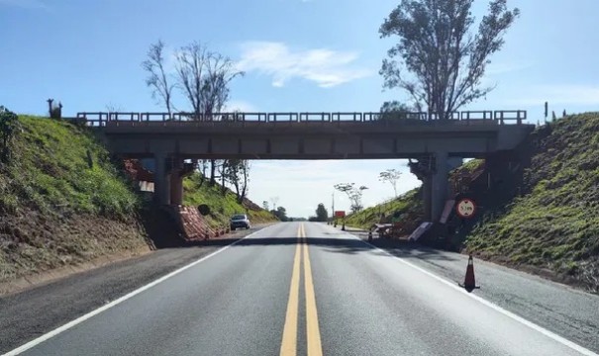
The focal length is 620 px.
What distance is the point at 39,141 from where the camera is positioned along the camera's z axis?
1185 inches

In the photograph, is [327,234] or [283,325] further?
[327,234]

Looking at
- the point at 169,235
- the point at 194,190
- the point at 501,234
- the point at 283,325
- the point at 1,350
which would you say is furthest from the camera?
the point at 194,190

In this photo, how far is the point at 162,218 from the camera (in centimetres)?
3659

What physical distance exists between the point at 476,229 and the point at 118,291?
21024 mm

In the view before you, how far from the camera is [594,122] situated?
35438mm

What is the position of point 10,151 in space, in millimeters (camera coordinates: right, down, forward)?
(-11002, -999, 23562)

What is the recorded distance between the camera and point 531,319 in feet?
31.6

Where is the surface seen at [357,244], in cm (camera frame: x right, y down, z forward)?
(310, 355, 3284)

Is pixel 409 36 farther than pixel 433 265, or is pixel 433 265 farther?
pixel 409 36

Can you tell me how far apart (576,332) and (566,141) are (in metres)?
29.3

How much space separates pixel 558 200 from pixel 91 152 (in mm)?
25507

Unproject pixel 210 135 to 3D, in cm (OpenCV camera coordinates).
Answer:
(-588, -278, 4088)

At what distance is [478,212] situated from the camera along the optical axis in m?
33.5

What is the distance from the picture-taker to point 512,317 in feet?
32.2

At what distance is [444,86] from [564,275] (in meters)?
37.1

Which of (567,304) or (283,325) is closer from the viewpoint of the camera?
(283,325)

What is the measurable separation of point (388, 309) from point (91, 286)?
688 centimetres

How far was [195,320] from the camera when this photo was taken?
30.3 feet

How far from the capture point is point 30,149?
27.3 meters

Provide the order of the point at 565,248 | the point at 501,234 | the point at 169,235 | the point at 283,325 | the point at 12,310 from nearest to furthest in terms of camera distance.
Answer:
the point at 283,325
the point at 12,310
the point at 565,248
the point at 501,234
the point at 169,235

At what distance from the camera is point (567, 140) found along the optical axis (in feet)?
116

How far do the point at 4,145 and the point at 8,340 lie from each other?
17.0 m
